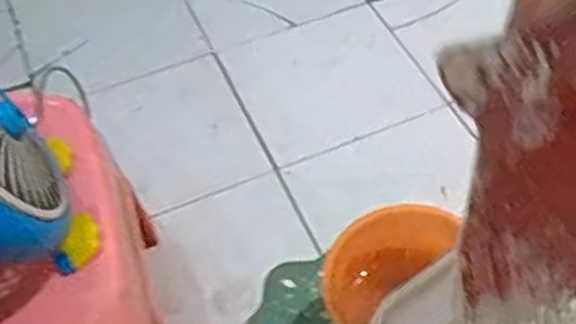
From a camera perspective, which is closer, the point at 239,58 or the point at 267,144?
the point at 267,144

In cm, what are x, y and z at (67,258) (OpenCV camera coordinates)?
(-19.9, 8.8, 73.0)

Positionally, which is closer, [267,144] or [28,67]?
[267,144]

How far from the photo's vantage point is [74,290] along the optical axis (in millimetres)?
745

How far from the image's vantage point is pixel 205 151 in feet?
3.872

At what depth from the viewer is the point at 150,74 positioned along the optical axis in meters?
1.245

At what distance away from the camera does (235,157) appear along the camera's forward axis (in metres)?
1.152

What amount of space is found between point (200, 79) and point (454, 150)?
0.422 meters

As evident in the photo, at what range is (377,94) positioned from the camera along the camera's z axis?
3.964ft

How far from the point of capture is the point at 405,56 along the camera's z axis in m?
1.258

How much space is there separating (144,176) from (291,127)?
0.231 metres

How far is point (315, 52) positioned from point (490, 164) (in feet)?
3.566

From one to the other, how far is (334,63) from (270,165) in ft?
0.761

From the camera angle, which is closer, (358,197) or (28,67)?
(358,197)

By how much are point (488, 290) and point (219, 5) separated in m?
1.185

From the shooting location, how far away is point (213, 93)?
4.095 feet

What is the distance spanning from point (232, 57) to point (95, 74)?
21.7 cm

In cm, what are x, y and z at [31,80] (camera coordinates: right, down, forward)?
(-40.3, -12.9, 126.8)

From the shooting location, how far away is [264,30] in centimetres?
132.4

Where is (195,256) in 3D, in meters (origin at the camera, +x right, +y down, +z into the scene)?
(-0.124, 0.128, 1.066)

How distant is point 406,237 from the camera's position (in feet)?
2.149
